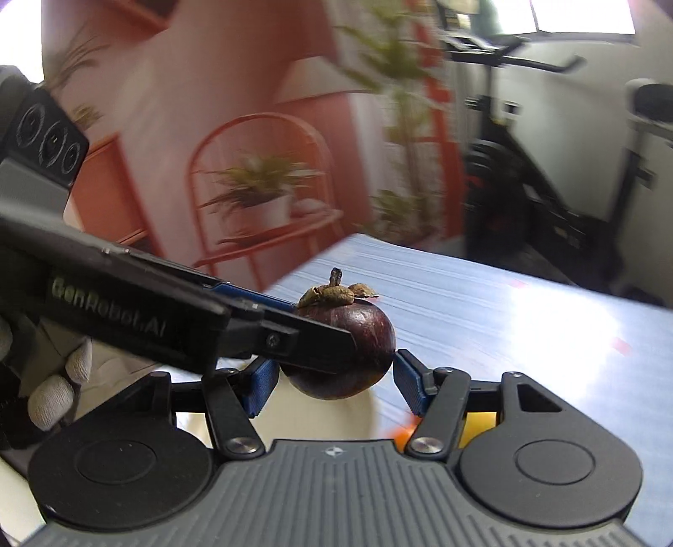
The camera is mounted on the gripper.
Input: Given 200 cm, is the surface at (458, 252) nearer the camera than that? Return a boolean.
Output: true
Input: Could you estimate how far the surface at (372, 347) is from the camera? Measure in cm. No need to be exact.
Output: 12 cm
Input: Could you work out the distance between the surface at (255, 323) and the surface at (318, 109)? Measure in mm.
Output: 807 mm
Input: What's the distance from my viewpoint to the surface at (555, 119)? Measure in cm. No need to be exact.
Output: 85 cm
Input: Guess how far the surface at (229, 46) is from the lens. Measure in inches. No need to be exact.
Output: 23 in
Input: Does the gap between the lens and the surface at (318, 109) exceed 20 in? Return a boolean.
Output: true
